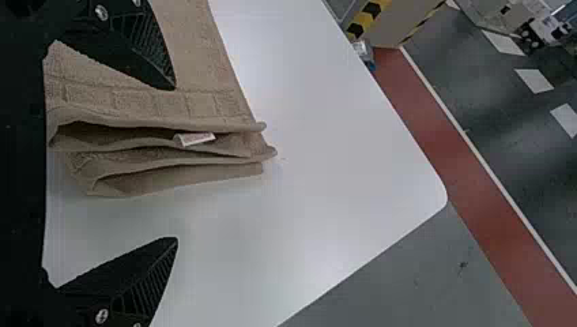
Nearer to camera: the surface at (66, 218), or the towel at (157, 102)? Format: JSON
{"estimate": "surface at (66, 218)"}

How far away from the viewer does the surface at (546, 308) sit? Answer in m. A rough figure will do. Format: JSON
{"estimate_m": 1.91}

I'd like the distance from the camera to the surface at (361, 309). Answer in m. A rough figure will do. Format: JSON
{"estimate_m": 1.24}

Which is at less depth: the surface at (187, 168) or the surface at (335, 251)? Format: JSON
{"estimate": "surface at (187, 168)"}

